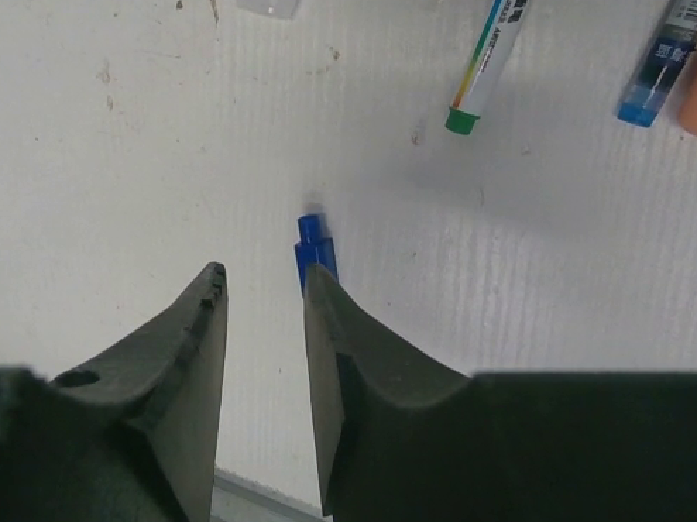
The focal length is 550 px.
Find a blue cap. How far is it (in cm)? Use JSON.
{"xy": [313, 249], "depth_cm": 21.7}
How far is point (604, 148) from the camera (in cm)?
17.1
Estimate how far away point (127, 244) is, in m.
0.279
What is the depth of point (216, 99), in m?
0.232
